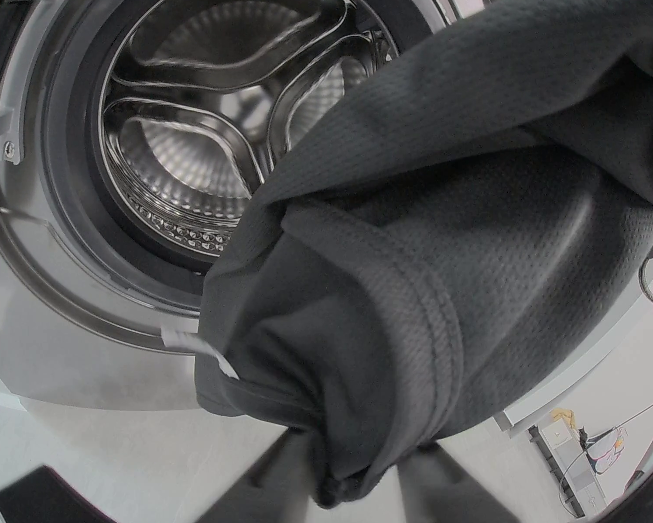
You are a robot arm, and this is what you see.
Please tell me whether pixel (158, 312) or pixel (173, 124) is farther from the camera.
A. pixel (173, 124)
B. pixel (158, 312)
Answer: A.
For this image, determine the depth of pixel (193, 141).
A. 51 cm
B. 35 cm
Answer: B.
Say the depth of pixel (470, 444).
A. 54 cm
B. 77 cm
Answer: B.
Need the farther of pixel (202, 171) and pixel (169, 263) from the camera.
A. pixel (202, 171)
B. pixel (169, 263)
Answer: A.
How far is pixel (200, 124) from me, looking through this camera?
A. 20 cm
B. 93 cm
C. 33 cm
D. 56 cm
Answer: C.
